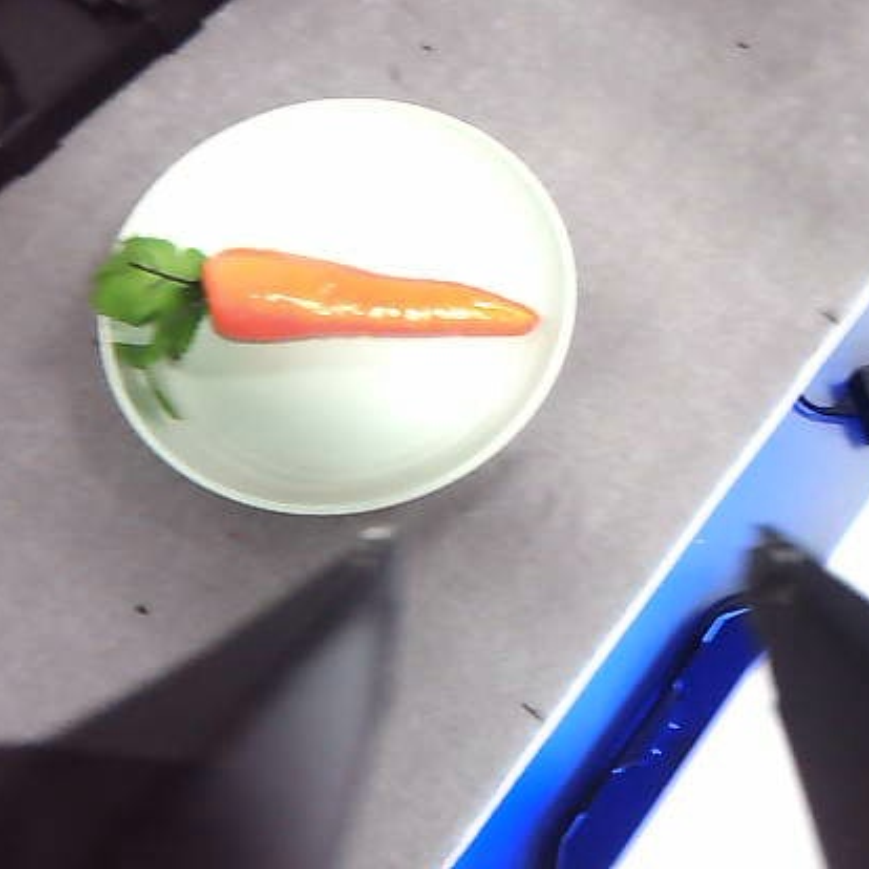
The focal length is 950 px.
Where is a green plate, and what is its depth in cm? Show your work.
Location: (338, 408)
Endpoints: (292, 511), (389, 102)
Size in pixels = √((389 - 292)² + (511 - 102)²) = 420 px
Physical size ≈ 19.2 cm
Distance from the camera = focal length × physical size / size in pixels = 950 × 19.2 / 420 = 43.4 cm
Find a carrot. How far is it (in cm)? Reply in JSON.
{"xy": [368, 301], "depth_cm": 40.8}
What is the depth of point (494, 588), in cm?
38.7
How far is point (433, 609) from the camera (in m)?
0.38
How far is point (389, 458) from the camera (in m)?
0.41
